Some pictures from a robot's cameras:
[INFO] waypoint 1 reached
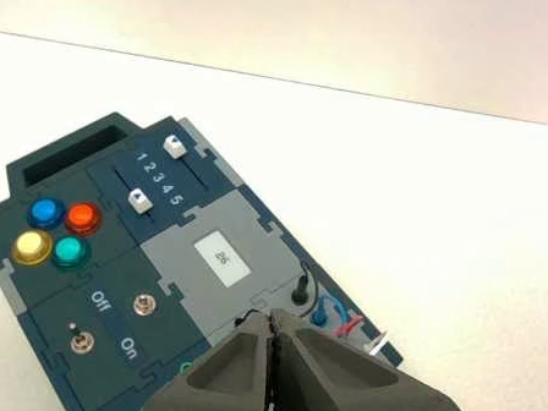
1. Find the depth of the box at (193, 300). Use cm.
40.1
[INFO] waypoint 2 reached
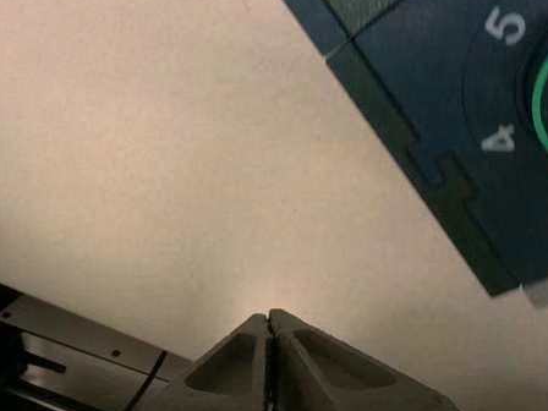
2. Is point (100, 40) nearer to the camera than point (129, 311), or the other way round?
point (100, 40)
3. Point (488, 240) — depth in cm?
17.3
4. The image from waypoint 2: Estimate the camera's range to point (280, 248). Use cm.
30.9
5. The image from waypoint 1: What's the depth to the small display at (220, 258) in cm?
42.2
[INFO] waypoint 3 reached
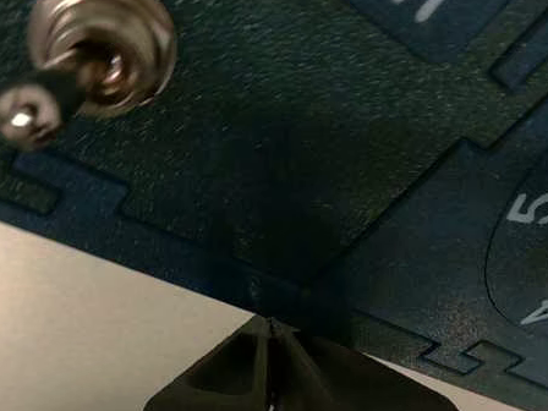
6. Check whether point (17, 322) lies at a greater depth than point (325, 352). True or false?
true
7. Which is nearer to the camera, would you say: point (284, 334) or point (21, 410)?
point (284, 334)
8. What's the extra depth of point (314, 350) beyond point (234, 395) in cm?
2.2
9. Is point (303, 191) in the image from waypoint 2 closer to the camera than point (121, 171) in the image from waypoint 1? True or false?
true
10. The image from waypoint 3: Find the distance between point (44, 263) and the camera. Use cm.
19.5
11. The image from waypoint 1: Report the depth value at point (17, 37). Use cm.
69.4
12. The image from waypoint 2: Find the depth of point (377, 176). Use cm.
27.1
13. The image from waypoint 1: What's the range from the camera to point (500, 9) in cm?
55.2
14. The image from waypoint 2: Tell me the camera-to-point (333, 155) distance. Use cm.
27.3
